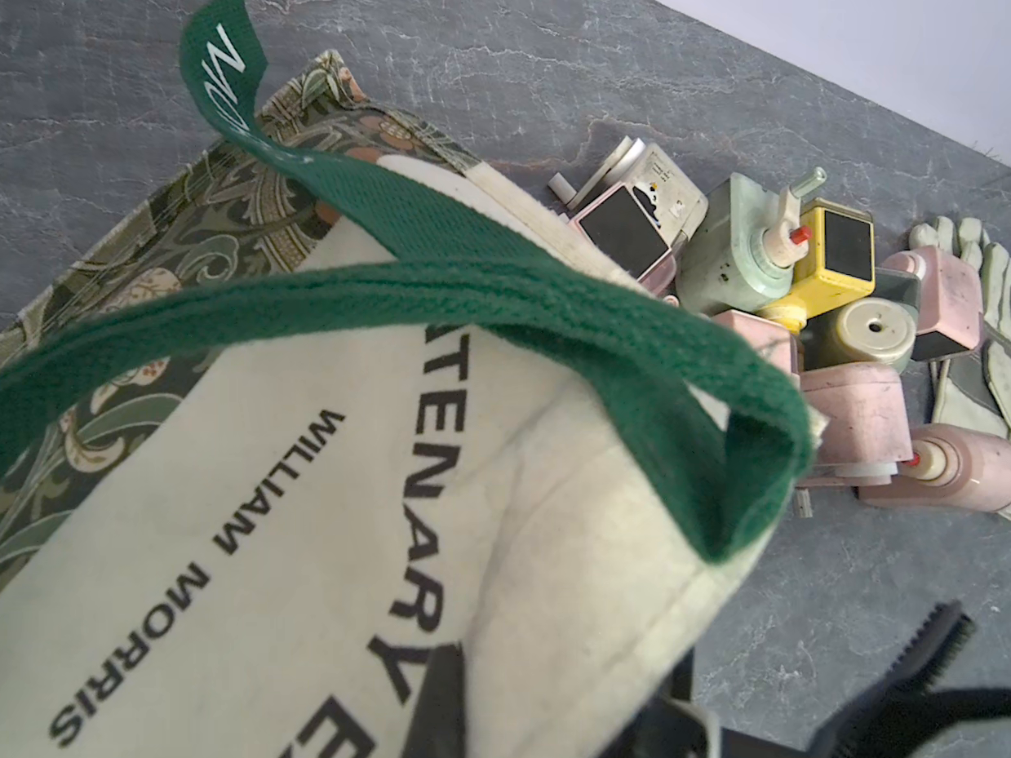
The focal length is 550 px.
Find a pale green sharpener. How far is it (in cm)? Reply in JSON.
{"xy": [727, 275], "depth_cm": 35.4}
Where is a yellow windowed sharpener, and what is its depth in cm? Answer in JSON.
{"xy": [836, 272], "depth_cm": 36.1}
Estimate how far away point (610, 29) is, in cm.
44.9
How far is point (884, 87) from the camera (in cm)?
57.0
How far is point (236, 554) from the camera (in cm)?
12.9
